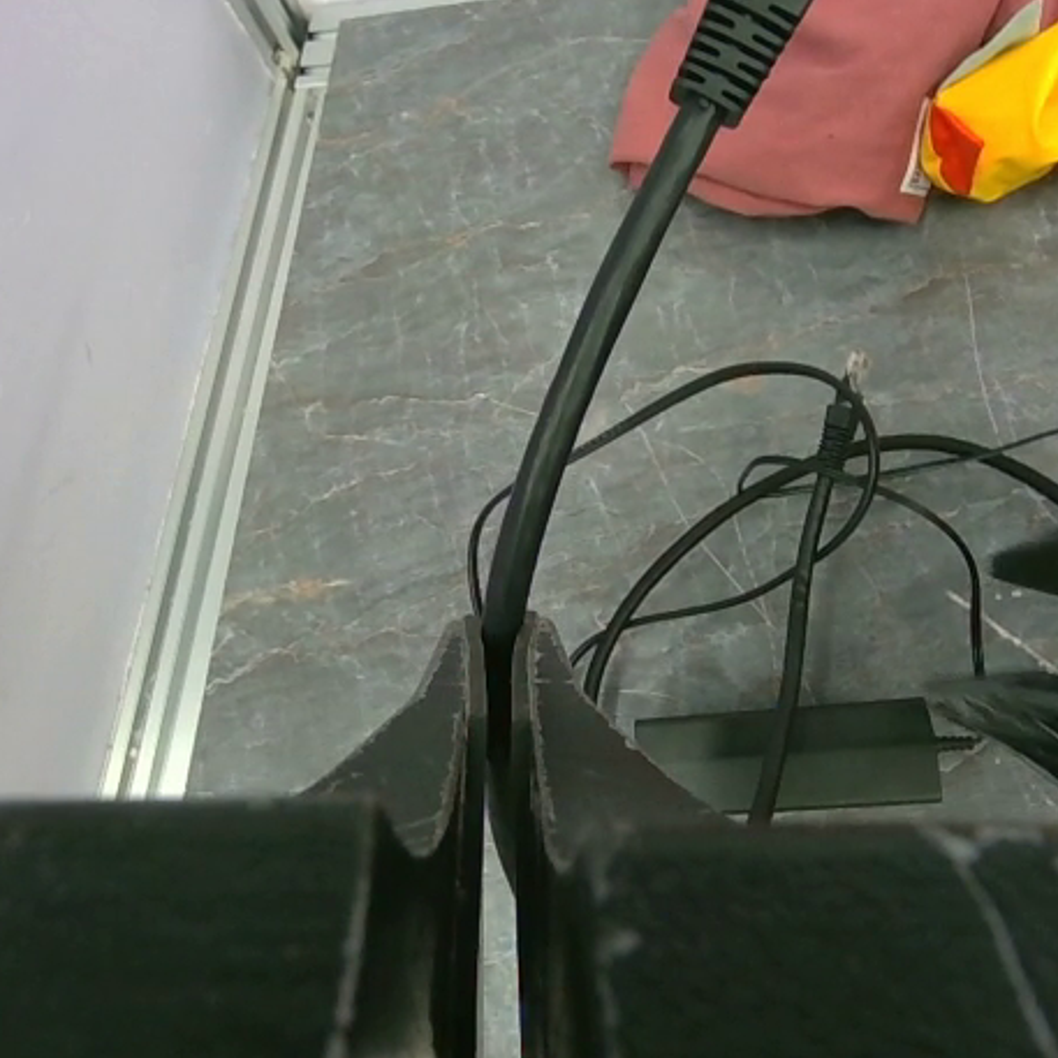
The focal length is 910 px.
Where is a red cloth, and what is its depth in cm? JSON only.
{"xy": [823, 140], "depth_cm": 39.9}
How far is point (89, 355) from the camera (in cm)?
48.2
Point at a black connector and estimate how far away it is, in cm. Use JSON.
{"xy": [758, 3], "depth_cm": 11.7}
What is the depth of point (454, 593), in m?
0.44
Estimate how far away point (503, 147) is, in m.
0.52
